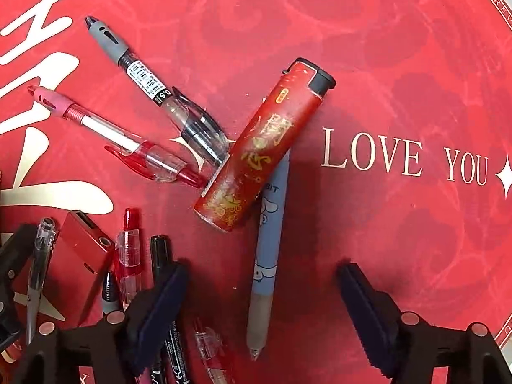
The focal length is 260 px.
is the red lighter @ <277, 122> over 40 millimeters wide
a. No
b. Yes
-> a.
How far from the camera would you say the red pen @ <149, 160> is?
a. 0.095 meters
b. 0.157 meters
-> a.
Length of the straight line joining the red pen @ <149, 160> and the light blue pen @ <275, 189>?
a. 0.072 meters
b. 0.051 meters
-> b.
